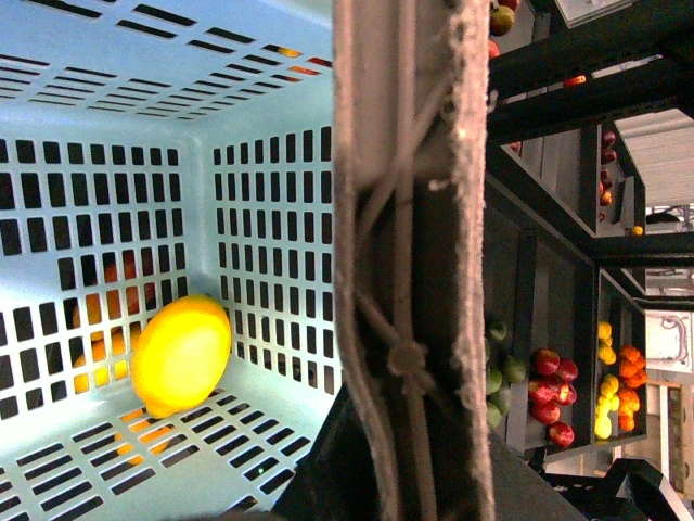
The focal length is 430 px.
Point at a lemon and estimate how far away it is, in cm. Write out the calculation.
Pixel: (178, 353)
Endpoints: (148, 322), (214, 388)
Size in pixels = sqrt((214 - 148)**2 + (388 - 322)**2) = 93 px
True size ~ 6.7 cm
Depth = focal length * true size / size in pixels = 430 * 6.7 / 93 = 31.0 cm
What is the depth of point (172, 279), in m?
0.329
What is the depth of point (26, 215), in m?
0.257
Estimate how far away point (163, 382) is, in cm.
29.1
